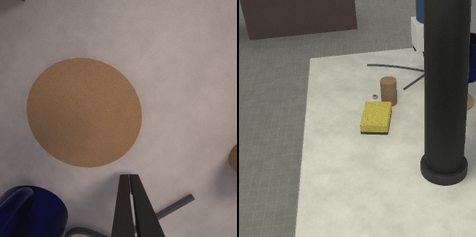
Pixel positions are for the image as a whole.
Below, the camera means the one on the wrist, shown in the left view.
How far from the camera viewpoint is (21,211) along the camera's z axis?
0.123 m

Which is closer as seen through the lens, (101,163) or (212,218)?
(101,163)

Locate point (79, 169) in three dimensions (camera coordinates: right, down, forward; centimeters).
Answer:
(-3.7, 4.9, 14.6)

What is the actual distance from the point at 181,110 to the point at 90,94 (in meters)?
0.076

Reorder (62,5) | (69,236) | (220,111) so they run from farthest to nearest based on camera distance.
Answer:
(69,236)
(220,111)
(62,5)

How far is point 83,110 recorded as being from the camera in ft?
0.403

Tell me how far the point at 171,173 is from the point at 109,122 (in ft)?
0.259

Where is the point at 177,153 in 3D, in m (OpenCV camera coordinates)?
(0.054, 0.032, 0.140)

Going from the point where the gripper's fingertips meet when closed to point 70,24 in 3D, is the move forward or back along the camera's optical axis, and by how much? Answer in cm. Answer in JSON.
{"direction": "back", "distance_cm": 2.8}

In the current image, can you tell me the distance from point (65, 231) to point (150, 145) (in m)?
0.140

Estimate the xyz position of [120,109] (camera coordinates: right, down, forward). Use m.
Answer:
(0.002, -0.007, 0.123)

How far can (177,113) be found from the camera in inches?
5.04

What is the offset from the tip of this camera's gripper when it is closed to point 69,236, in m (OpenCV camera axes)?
(-0.062, 0.077, 0.031)

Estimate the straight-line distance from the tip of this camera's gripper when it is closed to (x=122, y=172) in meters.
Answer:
0.013

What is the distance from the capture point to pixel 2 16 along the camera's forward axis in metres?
0.105

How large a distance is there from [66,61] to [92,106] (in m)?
0.038

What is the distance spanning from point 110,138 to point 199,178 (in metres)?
0.097

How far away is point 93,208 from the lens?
0.161 meters

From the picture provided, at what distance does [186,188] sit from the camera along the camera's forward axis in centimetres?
15.3

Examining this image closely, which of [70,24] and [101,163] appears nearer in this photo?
[70,24]

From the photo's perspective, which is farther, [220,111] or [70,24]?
[220,111]

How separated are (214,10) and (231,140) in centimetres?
10.4

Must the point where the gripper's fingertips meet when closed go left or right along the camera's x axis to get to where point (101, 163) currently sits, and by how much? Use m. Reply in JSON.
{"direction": "left", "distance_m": 0.024}

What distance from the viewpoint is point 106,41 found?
11.1cm

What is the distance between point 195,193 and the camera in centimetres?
15.5

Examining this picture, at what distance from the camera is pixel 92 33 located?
0.109 metres

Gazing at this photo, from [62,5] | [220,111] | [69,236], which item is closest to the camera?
[62,5]
